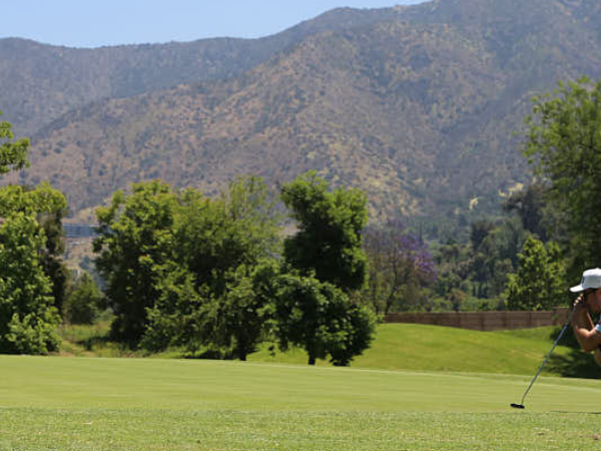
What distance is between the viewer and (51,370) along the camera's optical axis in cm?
2103

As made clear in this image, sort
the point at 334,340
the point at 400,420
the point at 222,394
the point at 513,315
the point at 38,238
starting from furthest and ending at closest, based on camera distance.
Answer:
the point at 513,315, the point at 38,238, the point at 334,340, the point at 222,394, the point at 400,420

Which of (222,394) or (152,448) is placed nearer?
(152,448)

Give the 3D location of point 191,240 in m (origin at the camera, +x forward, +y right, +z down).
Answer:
(59.60, -7.11, 0.95)

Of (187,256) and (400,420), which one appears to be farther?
(187,256)

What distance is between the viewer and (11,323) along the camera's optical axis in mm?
48794

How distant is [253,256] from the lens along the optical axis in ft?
187

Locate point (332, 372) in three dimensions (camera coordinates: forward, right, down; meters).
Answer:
(25.83, 0.88, 4.13)

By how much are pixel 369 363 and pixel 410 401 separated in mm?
40757

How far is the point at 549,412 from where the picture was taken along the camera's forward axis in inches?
469

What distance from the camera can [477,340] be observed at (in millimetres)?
62397

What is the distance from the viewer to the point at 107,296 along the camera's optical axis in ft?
259

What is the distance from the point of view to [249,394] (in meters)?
15.0

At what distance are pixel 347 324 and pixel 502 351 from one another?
66.1 feet

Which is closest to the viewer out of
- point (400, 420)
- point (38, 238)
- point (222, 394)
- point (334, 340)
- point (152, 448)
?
point (152, 448)

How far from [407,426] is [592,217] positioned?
47.0 meters

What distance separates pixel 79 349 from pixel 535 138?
38.9m

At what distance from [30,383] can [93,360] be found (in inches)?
435

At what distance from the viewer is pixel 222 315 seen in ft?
162

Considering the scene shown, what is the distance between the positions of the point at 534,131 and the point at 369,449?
5088 centimetres

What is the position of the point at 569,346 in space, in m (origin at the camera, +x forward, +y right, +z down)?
(61.95, 17.98, 8.08)

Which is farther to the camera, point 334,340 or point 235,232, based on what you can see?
point 235,232

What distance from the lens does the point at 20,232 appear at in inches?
1987
